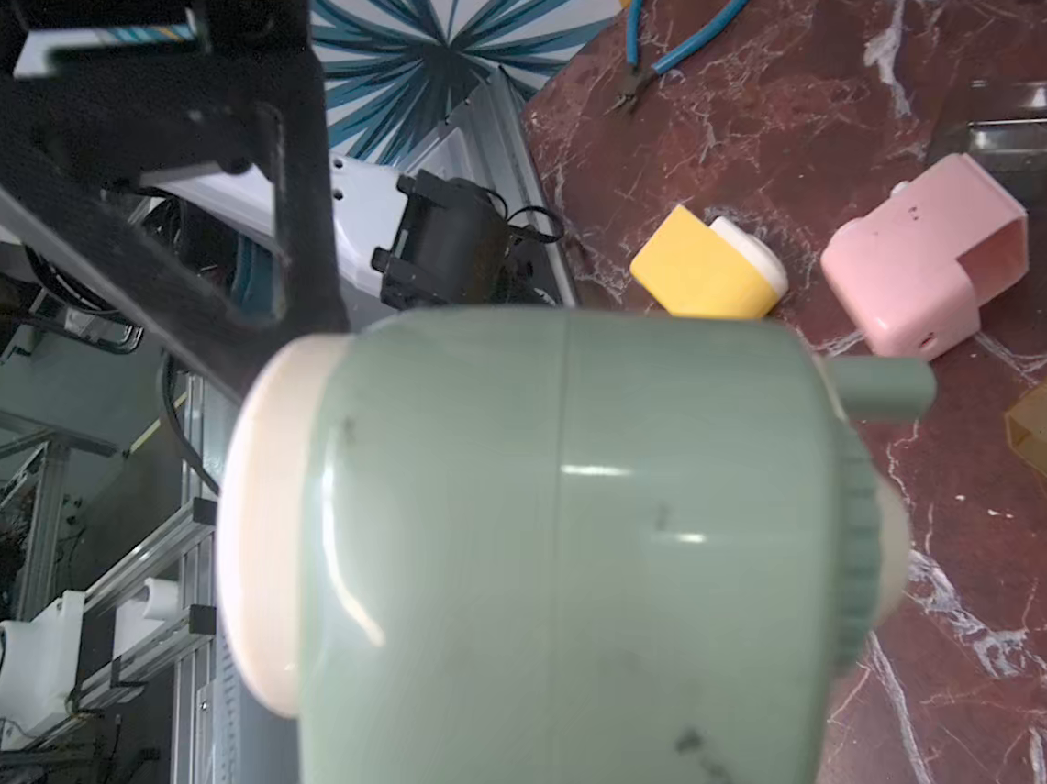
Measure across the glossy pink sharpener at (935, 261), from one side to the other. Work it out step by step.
True span ≈ 7.6 cm
Edges: (892, 194), (978, 328)
Span in the image = √((978 - 892)² + (328 - 194)²) = 159 px
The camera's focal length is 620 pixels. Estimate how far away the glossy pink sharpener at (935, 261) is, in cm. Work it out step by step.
Depth = focal length · true span / span in the image = 620 · 7.6 / 159 = 29.6 cm
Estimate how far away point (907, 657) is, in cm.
30.9
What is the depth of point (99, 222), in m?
0.096
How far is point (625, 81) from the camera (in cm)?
51.5
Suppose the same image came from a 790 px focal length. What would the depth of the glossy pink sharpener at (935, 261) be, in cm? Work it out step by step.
Depth = focal length · true span / span in the image = 790 · 7.6 / 159 = 37.8 cm
